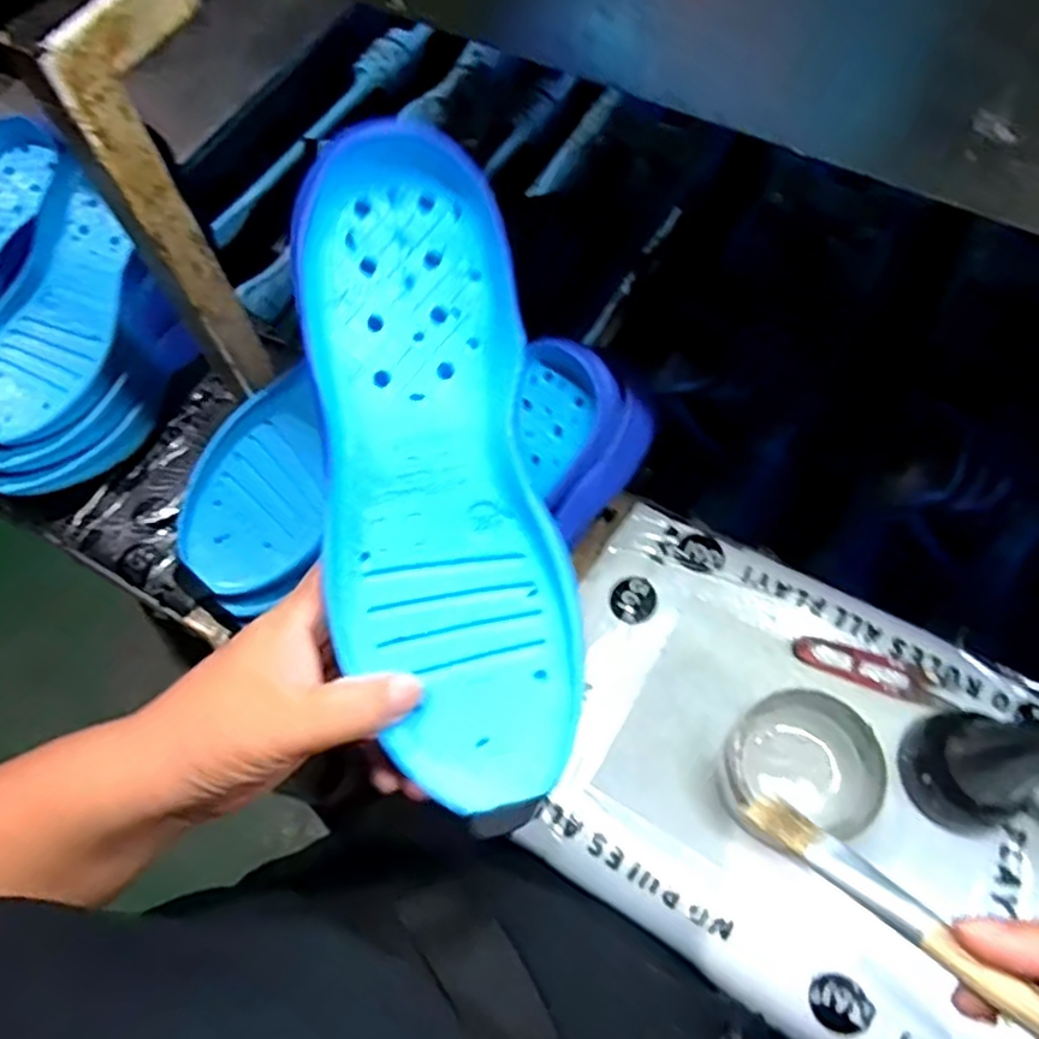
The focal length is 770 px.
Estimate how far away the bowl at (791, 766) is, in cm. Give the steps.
Edges: (719, 766), (885, 766)
Actual span ≈ 9.7 cm
Apparent span = 885 - 719 = 166 px
Distance from the camera = focal length · actual span / apparent span = 770 · 9.7 / 166 = 45.0 cm
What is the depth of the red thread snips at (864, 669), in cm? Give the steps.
Edges: (792, 652), (956, 705)
Actual span ≈ 11.1 cm
Apparent span = √((956 - 792)² + (705 - 652)²) = 172 px
Distance from the camera = focal length · actual span / apparent span = 770 · 11.1 / 172 = 49.7 cm
